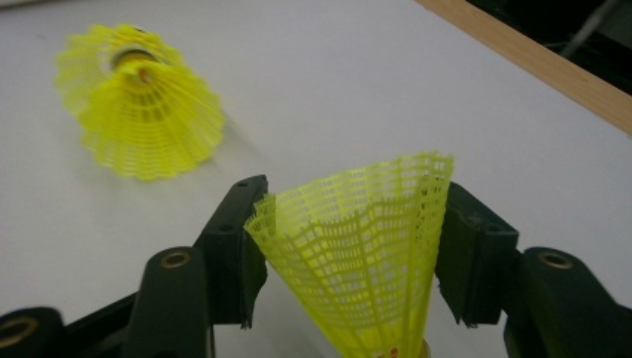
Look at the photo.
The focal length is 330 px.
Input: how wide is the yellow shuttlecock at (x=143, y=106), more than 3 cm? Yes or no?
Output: Yes
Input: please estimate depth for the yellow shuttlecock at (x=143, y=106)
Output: Estimated at 171 mm.
